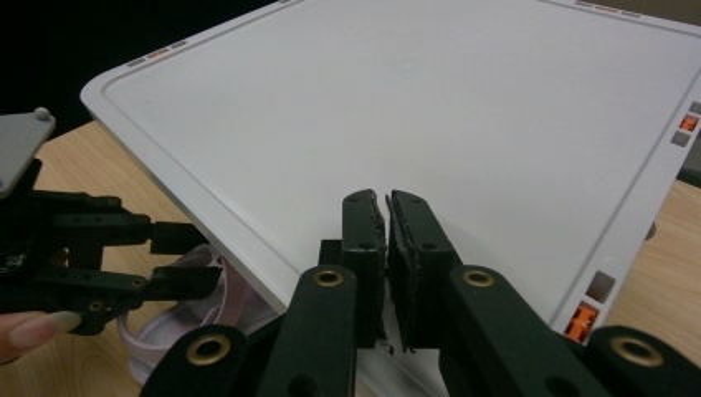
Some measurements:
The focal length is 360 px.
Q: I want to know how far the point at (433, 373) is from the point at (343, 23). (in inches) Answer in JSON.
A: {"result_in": 8.2}
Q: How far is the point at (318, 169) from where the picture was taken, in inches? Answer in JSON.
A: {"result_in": 5.4}
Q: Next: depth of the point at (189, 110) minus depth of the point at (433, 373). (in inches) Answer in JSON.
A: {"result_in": 3.6}
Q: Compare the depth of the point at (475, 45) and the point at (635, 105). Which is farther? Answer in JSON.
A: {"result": "point at (475, 45)"}
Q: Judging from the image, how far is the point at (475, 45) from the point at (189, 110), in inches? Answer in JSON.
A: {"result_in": 6.0}
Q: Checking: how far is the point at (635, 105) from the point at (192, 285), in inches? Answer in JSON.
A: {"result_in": 9.6}
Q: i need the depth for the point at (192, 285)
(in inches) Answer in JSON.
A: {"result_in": 8.4}
